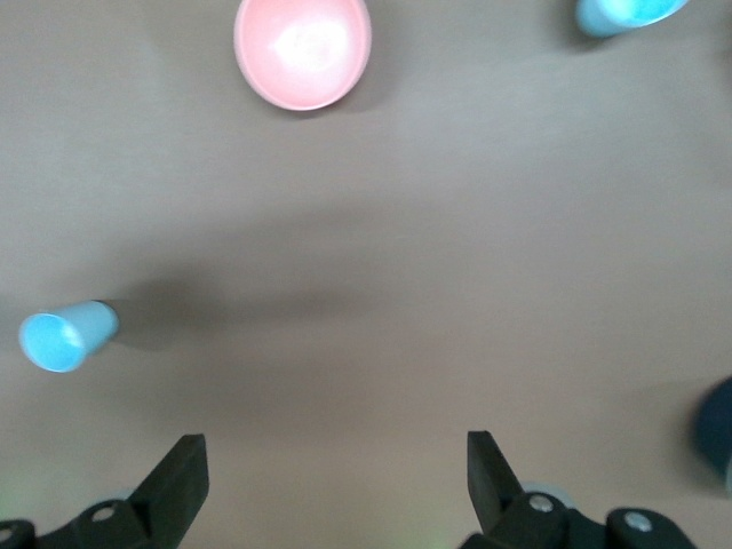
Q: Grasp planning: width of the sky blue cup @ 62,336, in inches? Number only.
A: 3.0
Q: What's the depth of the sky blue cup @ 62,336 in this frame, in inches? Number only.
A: 22.9
